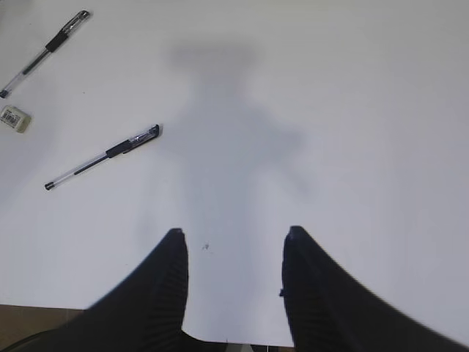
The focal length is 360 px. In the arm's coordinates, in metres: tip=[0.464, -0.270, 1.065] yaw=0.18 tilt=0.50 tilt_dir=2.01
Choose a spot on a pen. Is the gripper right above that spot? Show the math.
Pen: pixel (134, 142)
Going straight down, the gripper lands at: (263, 198)
Error right in the image ≈ -0.148 m
Error up in the image ≈ 0.067 m
Image right, in the arm's axes = (cos(yaw), sin(yaw)) = (cos(0.18), sin(0.18)) = (0.984, 0.179)
Image up, in the arm's axes = (-sin(yaw), cos(yaw)) = (-0.179, 0.984)
Move = error right × image right + error up × image up = -0.148 × (0.984, 0.179) + 0.067 × (-0.179, 0.984) = (-0.158, 0.039) m
New position = tip + move = (0.464, -0.270) + (-0.158, 0.039) = (0.306, -0.231) m
Distance to move = √((-0.158)² + 0.039²) = 0.163 m
Lined up (within 0.02 m)? 0.163 ≥ 0.02, so no
